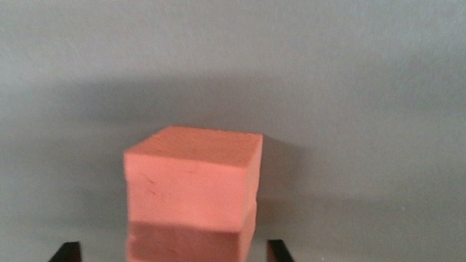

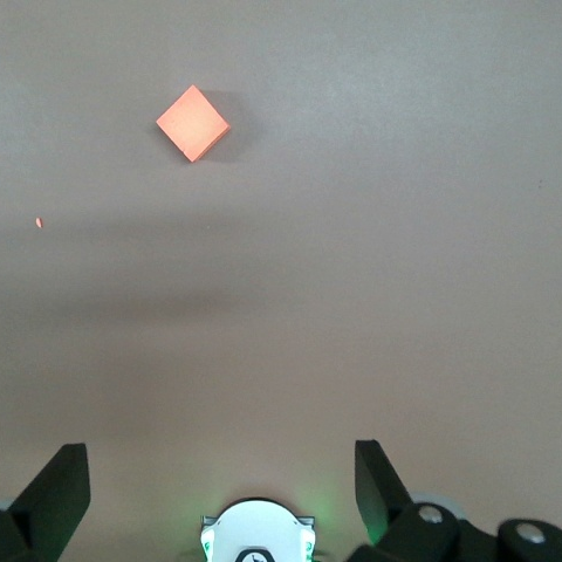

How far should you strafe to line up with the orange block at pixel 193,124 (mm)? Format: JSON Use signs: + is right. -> {"right_mm": -54}
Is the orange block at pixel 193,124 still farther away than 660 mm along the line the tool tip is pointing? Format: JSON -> {"result": false}
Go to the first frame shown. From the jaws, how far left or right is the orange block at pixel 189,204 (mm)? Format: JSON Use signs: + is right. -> {"right_mm": 8}
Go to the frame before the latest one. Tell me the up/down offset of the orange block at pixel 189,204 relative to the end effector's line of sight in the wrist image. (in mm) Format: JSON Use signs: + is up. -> {"up_mm": 27}
